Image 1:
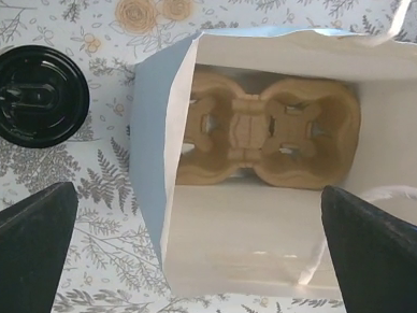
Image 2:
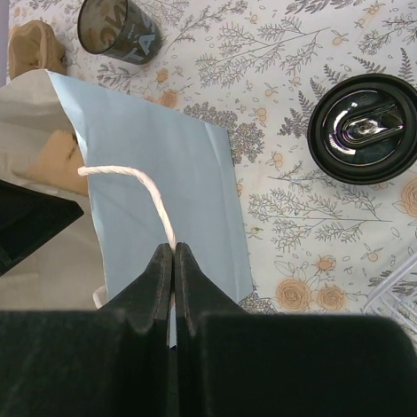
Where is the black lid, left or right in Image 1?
Left.
